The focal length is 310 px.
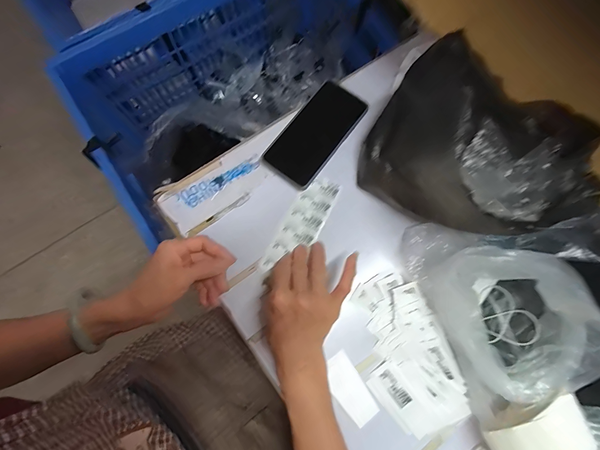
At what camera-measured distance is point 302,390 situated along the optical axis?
0.320m

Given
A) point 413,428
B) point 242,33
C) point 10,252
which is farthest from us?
point 10,252

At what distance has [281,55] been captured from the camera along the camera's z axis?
3.699 ft

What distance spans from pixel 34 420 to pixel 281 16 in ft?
3.850

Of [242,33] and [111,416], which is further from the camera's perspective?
[242,33]

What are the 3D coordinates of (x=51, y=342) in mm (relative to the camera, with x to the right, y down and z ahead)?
(-248, 118, 306)

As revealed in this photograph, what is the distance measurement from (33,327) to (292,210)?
30.4 centimetres

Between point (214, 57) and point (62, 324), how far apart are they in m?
0.998

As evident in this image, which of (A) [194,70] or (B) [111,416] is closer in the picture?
(B) [111,416]

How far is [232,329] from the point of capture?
1.427ft

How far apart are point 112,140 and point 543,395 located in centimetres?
89.8

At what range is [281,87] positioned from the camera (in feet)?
3.561

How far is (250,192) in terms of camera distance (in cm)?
42.4

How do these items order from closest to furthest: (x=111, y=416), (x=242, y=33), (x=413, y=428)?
(x=111, y=416) < (x=413, y=428) < (x=242, y=33)

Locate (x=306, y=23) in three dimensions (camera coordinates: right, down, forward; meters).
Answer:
(0.023, -0.703, 1.067)

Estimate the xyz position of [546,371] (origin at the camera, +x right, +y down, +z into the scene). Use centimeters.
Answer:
(26.1, 15.5, 32.5)

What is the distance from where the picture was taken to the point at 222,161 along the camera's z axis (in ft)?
1.427

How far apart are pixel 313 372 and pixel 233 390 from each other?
0.149m

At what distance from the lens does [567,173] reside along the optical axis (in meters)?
0.261

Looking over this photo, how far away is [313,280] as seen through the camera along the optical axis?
35.1 cm

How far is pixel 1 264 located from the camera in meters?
1.129

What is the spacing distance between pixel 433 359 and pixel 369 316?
84 millimetres

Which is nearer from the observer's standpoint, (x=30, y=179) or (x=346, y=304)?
(x=346, y=304)
